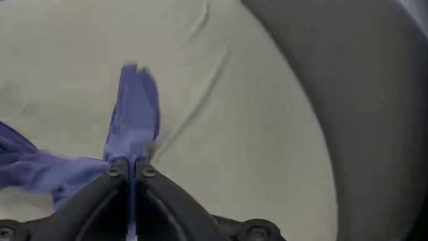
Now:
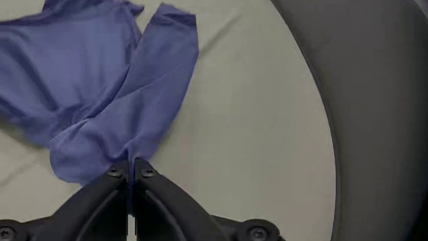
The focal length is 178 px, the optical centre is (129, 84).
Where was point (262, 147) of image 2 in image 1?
[257, 170]
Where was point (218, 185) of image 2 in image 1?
[225, 205]
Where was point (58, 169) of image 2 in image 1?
hidden
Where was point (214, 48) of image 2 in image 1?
[210, 98]
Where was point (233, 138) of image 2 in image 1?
[232, 171]
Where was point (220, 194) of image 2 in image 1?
[228, 211]
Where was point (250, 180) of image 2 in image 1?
[250, 197]
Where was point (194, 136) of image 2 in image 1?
[203, 177]
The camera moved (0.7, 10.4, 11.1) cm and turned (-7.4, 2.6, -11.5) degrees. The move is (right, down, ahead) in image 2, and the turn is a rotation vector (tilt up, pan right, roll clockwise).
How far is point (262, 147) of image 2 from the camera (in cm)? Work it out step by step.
Same point in image 1: (257, 170)
Lens distortion: too large to triangulate
Depth by eye ≈ 25.3 cm
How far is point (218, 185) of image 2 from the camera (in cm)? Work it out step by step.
Same point in image 1: (225, 205)
Lens distortion: too large to triangulate
Depth by eye ≈ 21.6 cm
